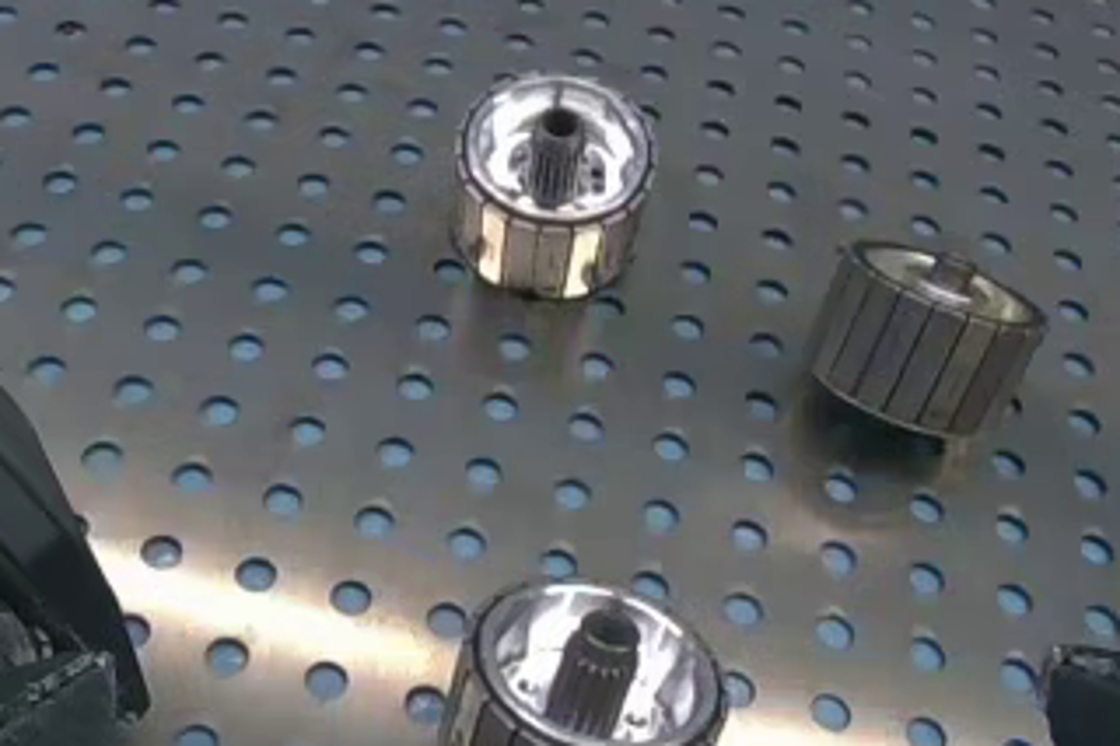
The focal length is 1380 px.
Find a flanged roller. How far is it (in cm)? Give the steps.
Pixel: (922, 337)
Opposite edges: (828, 292), (1015, 386)
Size in the image = √((1015 - 828)² + (386 - 292)²) = 209 px
True size ≈ 3.7 cm
Distance from the camera = focal length × true size / size in the image = 1380 × 3.7 / 209 = 24.4 cm
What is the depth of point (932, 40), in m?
0.361
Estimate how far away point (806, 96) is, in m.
0.337
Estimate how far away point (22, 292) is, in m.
0.254
